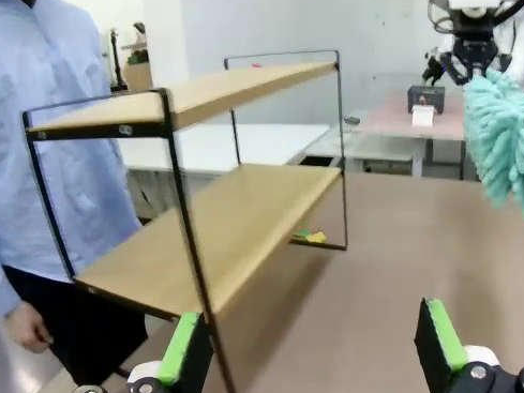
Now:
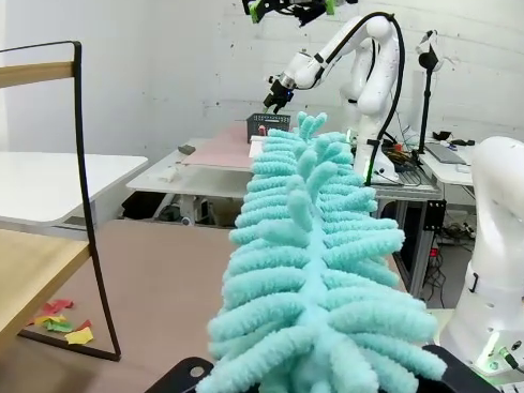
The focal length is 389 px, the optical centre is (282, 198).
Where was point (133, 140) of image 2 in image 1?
[298, 113]
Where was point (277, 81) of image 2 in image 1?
[432, 57]
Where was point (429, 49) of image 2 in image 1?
out of view
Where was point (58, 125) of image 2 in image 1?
hidden
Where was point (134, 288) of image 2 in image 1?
[347, 211]
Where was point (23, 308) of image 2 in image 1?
[316, 196]
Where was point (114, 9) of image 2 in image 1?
out of view
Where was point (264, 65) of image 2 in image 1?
[415, 41]
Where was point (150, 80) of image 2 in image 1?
[310, 58]
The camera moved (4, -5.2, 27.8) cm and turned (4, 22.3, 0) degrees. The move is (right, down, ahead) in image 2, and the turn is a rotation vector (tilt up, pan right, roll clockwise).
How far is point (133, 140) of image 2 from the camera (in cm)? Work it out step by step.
In image 1: (298, 113)
Lens distortion: too large to triangulate
Depth ≈ 292.2 cm
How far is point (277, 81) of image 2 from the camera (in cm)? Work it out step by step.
In image 1: (432, 57)
Lens distortion: too large to triangulate
Depth ≈ 172.5 cm
